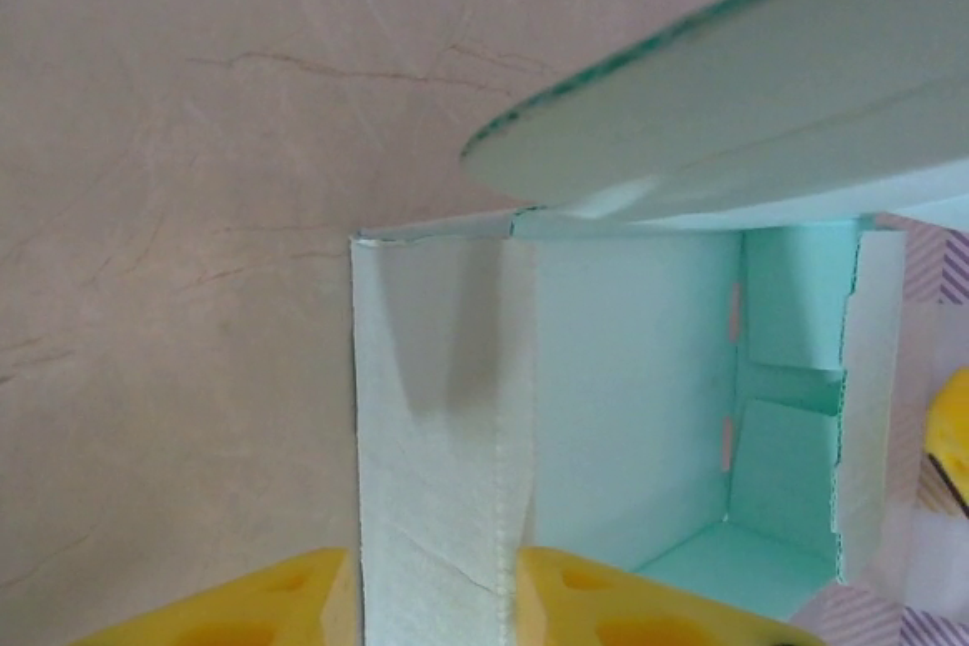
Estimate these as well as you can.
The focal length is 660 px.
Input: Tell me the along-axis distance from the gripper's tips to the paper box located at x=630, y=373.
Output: 8.2 cm or so.
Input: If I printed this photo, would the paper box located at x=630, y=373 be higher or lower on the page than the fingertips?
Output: In the photo, the paper box located at x=630, y=373 appears higher than the fingertips.
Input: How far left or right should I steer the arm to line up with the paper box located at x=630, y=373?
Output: Best guess: 5.3 cm to the right.
